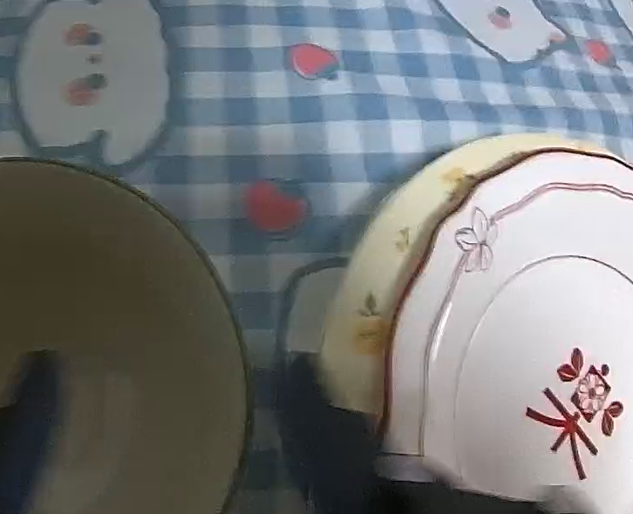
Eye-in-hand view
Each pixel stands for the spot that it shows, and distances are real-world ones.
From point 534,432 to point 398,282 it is 79 mm.
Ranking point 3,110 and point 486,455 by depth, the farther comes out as point 3,110.
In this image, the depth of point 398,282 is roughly 163 mm.
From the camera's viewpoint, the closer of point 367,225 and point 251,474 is point 251,474.
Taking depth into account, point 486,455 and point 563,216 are 87 mm apart.
